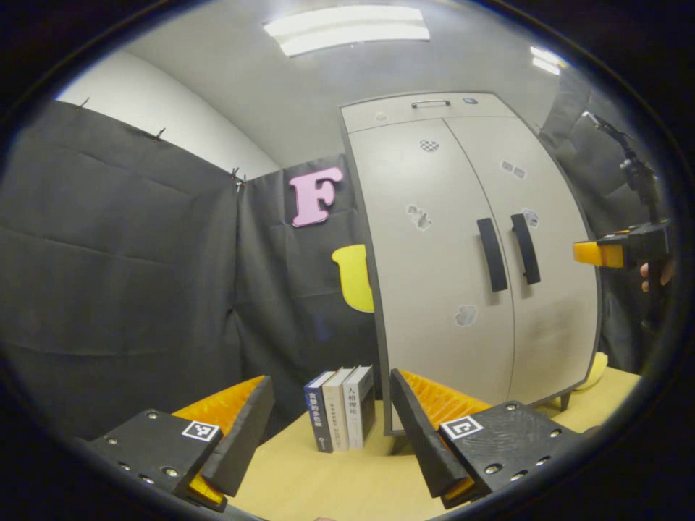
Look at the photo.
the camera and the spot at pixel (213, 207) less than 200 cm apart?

yes

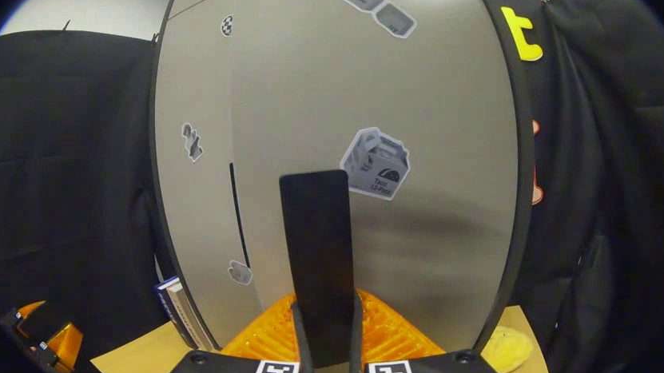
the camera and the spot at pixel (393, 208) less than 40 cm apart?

yes

